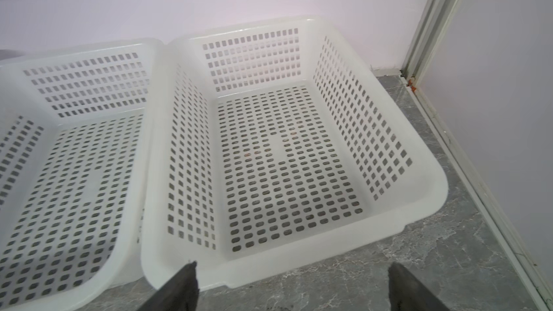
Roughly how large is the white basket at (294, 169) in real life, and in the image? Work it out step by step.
Actual size ≈ 25.7 cm
Opposite edges: (148, 175), (405, 117)
Size in pixels = sqrt((405 - 148)^2 + (175 - 117)^2) = 263 px
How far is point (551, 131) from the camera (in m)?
0.260
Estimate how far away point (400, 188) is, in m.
0.233
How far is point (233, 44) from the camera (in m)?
0.368
